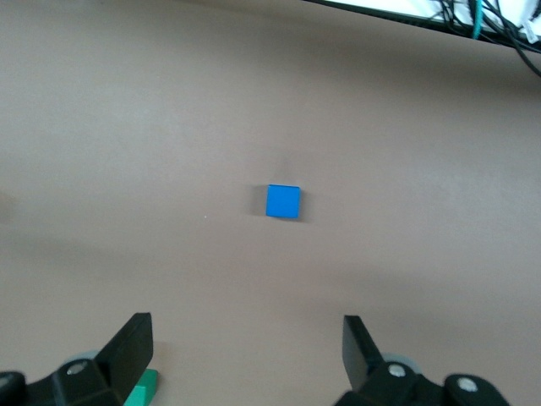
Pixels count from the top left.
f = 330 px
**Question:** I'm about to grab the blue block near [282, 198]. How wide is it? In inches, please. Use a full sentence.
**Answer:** A grasp on the blue block near [282, 198] requires a jaw opening of about 2.0in.

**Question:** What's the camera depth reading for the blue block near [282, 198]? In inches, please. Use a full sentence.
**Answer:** The distance from the camera to the blue block near [282, 198] is 20.3in.

